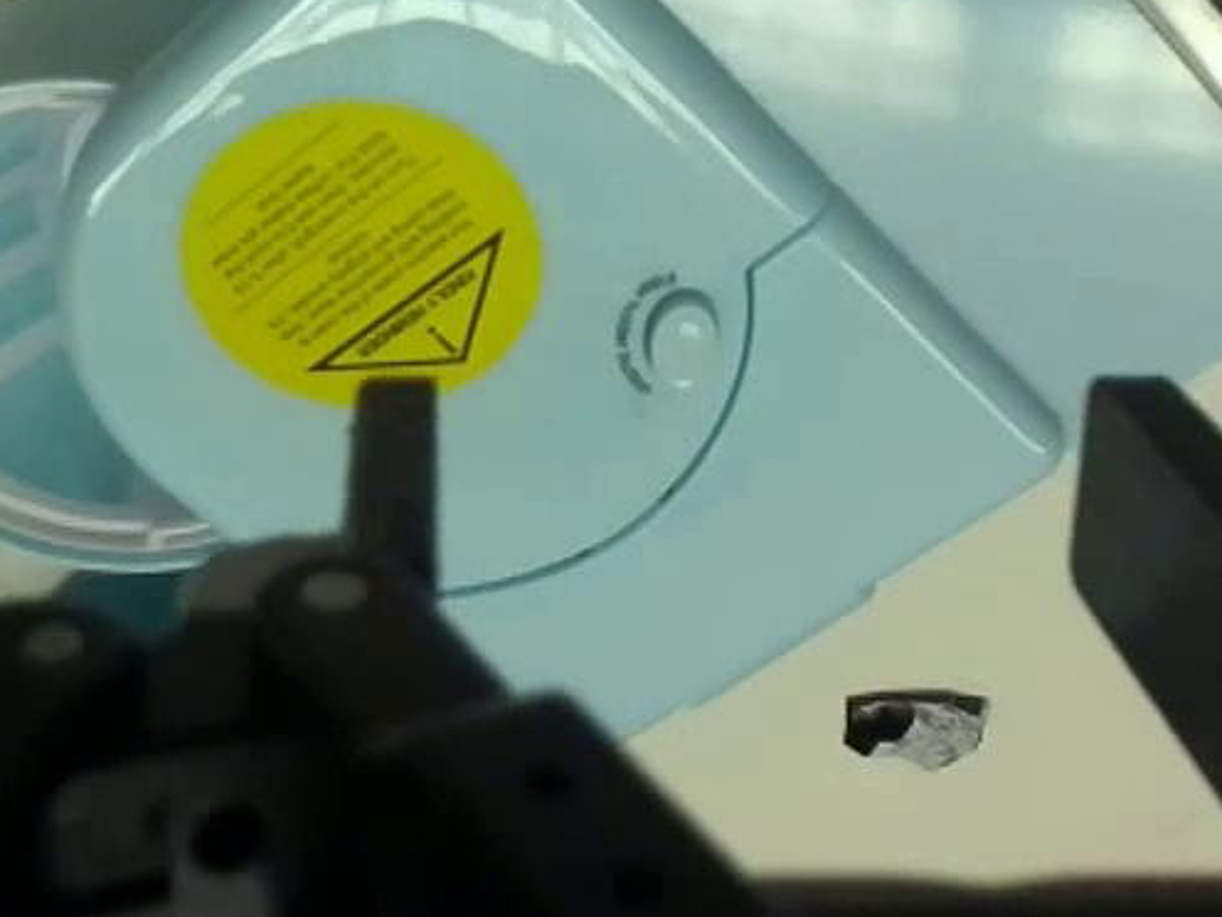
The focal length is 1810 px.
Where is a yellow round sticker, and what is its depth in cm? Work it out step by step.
Location: (358, 250)
Edge pixels: (186, 275), (535, 224)
Size in the image = √((535 - 186)² + (275 - 224)²) = 353 px
True size ≈ 6.4 cm
Depth = focal length × true size / size in the image = 1810 × 6.4 / 353 = 32.8 cm
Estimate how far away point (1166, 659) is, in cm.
14.8
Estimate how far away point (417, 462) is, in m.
0.144
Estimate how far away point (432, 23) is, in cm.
30.1
